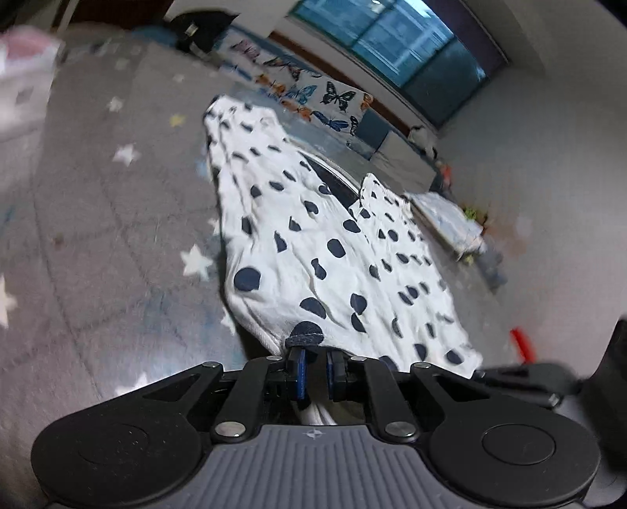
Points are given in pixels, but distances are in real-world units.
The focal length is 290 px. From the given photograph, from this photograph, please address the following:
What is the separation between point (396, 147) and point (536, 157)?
1251 millimetres

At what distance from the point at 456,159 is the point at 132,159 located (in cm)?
300.3

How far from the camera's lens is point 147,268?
150mm

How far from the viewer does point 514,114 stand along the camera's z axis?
6.575 ft

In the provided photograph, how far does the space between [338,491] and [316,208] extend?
293mm

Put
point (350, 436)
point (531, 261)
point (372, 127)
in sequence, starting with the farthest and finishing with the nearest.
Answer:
point (372, 127) → point (531, 261) → point (350, 436)

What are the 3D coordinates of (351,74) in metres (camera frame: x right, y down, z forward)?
(0.317, -1.803, 2.157)

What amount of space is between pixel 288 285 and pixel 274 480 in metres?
0.147

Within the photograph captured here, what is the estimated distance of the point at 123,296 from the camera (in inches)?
5.11

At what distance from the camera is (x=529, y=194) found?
1792mm

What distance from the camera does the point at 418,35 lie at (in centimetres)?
203.0

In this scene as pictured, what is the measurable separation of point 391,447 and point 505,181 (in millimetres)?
2660

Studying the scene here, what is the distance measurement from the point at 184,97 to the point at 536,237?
7.405 ft

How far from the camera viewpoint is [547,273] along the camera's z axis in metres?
1.535

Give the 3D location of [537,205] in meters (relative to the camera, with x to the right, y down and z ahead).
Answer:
(1.700, -0.532, 1.712)

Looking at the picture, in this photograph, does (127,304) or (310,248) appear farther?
(310,248)

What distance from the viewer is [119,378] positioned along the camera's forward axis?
105 mm

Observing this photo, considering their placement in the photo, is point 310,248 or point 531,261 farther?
point 531,261

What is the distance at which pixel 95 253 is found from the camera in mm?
130

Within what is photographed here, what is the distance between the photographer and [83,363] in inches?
3.78

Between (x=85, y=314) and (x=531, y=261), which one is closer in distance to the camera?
(x=85, y=314)

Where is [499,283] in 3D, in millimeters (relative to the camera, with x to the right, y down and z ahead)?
(1293, 60, 1771)

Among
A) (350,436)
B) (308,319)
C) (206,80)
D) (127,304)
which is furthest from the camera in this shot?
(206,80)
